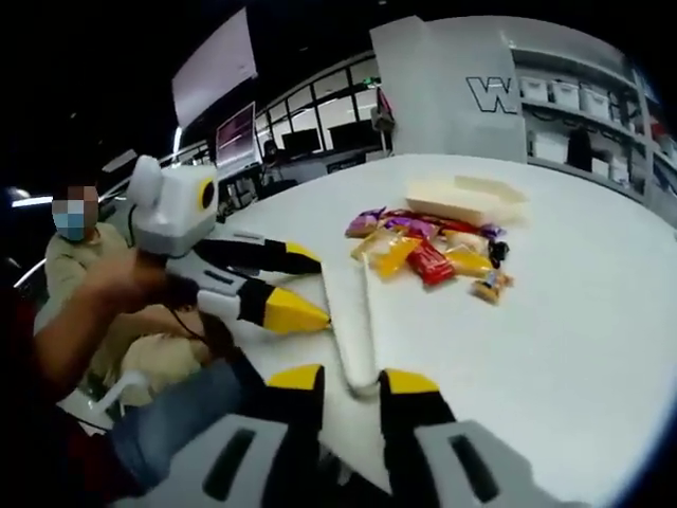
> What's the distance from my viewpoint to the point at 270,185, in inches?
The point at 270,185 sits about 92.5 inches away.
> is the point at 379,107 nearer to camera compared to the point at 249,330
No.
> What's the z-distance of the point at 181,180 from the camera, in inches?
About 4.2 inches from the camera.
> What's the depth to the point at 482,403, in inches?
Estimated at 3.6 inches.
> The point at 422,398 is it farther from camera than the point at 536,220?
No.
